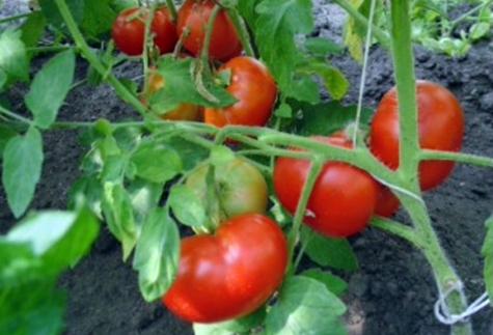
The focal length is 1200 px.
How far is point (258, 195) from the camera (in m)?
0.820
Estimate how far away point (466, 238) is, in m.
0.988
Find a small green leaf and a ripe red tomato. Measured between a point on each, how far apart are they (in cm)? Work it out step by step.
Small green leaf: pixel (157, 254), depth ≈ 69.2 cm
Ripe red tomato: pixel (228, 270), depth ≈ 74.3 cm
Difference in the image plane ≈ 4.3 cm
Depth difference = 74.3 − 69.2 = 5.1 cm
Total distance = √(difference in the image plane² + depth difference²) = √(4.3² + 5.1²) = 6.7 cm
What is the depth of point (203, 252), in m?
0.746
